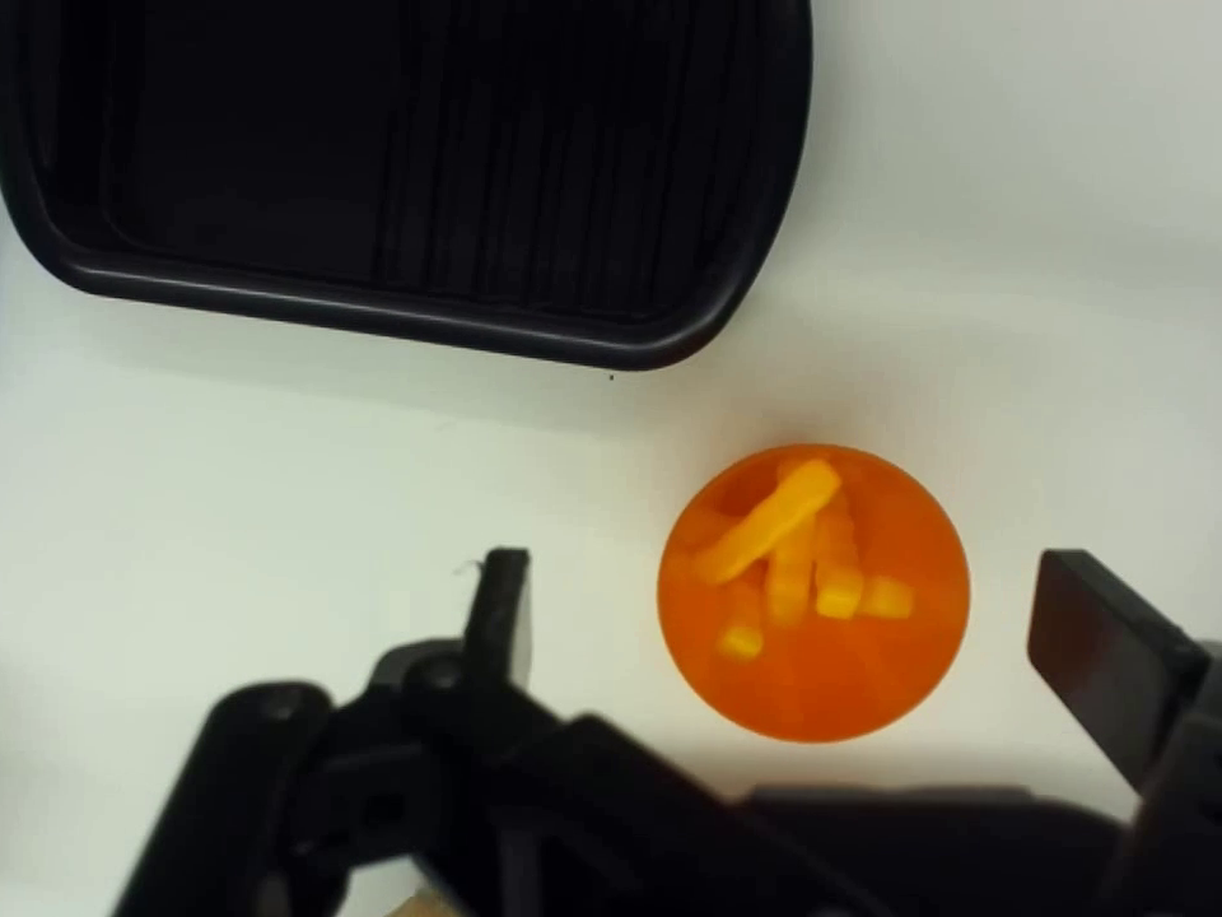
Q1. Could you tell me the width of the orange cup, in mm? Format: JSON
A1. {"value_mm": 90}

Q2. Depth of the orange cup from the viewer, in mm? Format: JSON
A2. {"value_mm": 270}

